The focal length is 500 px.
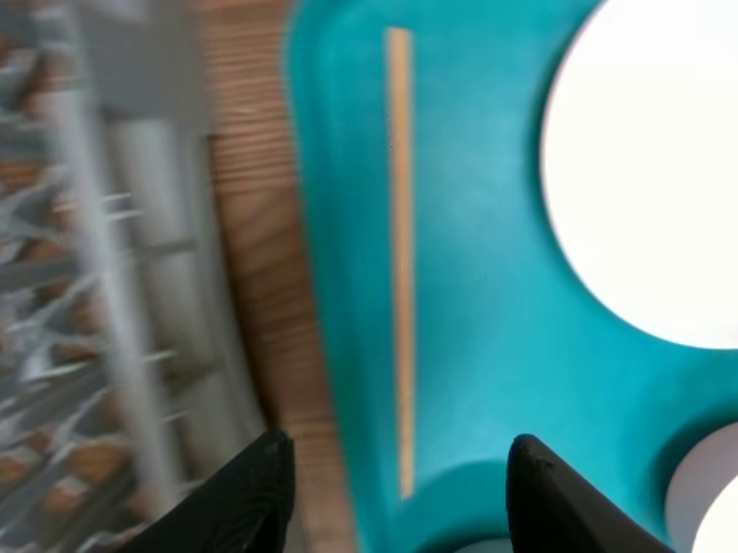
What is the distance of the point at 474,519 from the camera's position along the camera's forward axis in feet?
0.91

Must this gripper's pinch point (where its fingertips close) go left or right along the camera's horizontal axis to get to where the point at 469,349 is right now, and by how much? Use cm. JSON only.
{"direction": "right", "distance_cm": 4.8}

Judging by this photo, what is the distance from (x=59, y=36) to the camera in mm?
158

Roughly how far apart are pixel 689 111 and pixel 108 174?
254mm

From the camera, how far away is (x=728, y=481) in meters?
0.22

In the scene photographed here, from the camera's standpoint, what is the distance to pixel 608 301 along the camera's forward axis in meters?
0.23

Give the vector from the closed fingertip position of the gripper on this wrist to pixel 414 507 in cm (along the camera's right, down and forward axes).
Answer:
(2.0, 9.6, 18.4)

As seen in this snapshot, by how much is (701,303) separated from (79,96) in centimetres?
28.2

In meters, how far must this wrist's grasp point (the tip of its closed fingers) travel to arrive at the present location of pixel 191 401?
0.14

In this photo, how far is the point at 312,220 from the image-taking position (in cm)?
25.2

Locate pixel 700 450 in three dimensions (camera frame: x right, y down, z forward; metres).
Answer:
(0.176, 0.093, 0.251)

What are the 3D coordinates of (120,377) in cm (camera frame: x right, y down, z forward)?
(-8.1, 3.3, 16.9)

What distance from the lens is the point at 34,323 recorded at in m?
0.26

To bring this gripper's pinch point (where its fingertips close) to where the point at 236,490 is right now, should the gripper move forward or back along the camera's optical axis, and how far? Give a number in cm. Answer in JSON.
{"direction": "back", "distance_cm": 2.6}

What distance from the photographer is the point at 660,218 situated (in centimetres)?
24.0

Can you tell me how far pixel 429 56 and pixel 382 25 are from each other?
0.03 meters

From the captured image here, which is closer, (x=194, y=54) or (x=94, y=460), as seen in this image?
(x=194, y=54)

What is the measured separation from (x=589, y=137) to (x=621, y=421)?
0.15 meters

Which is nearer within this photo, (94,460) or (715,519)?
(715,519)

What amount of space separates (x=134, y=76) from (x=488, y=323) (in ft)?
0.63

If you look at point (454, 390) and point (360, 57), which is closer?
point (360, 57)

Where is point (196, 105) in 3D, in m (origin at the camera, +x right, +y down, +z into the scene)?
(-0.081, -0.081, 0.241)

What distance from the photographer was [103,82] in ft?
0.58

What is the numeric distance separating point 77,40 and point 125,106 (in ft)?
0.08

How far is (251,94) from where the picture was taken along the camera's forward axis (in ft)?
0.83
